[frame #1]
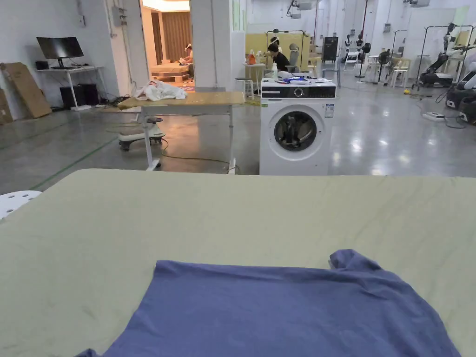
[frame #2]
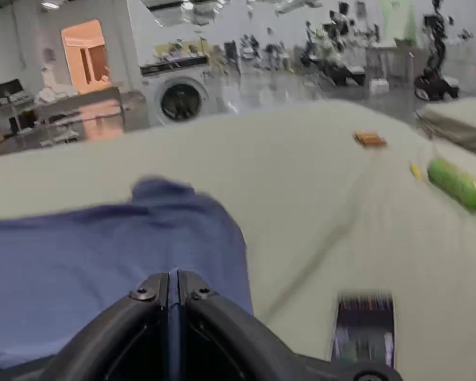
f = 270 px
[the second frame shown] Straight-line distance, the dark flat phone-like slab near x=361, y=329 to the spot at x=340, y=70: 508cm.
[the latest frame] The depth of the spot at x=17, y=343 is 23cm.
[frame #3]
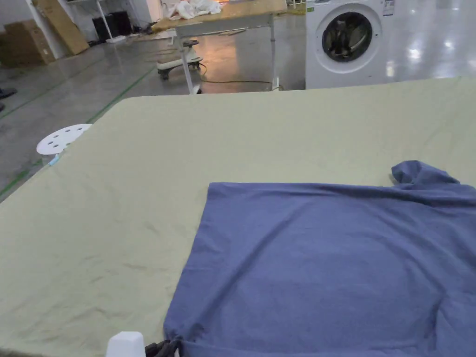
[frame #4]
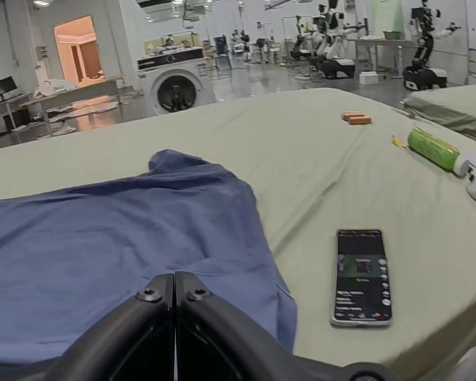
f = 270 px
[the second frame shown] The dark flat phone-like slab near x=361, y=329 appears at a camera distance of 26cm.
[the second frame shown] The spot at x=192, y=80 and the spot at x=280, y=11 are 752cm apart.
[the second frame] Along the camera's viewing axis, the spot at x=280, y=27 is 778cm out.
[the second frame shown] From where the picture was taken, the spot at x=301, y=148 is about 73cm away.
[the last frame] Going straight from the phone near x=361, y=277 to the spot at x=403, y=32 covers 553cm.
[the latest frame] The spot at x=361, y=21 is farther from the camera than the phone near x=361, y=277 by 564cm.
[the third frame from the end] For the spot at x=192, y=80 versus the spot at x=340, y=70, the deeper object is the spot at x=340, y=70.
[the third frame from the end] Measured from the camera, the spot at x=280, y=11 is 756cm away.
